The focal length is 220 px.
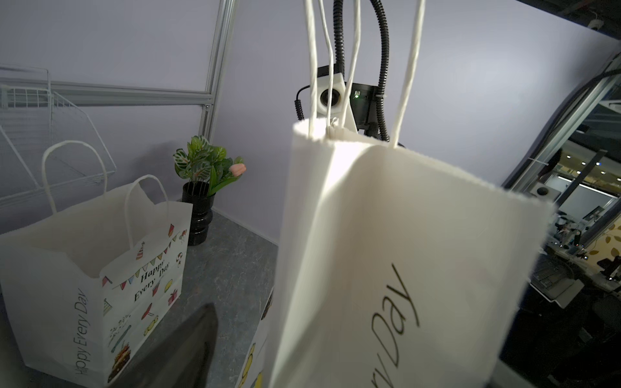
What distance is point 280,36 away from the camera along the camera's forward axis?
69.4cm

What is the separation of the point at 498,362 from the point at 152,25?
2.530 ft

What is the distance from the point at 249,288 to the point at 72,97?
0.581 m

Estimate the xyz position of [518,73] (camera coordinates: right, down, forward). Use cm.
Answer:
(55.1, -29.6, 58.3)

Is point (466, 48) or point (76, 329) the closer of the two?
point (76, 329)

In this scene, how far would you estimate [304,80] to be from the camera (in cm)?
71.1

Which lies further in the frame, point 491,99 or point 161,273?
point 491,99

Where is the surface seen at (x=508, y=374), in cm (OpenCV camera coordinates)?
(5.4, 4.8, 6.0)

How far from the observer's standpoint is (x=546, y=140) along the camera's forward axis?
0.597m

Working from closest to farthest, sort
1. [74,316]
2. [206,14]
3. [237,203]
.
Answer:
1. [74,316]
2. [206,14]
3. [237,203]

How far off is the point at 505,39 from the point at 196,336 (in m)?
0.846

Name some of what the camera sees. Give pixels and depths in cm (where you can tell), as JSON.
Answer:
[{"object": "potted plant", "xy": [201, 188], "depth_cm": 67.8}, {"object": "bag", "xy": [386, 252]}]

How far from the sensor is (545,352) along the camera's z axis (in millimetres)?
1441

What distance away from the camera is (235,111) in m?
0.794

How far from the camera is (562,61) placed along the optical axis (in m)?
0.554

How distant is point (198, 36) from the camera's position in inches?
25.82

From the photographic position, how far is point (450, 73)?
0.617 m

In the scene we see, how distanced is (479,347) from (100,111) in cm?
72.2
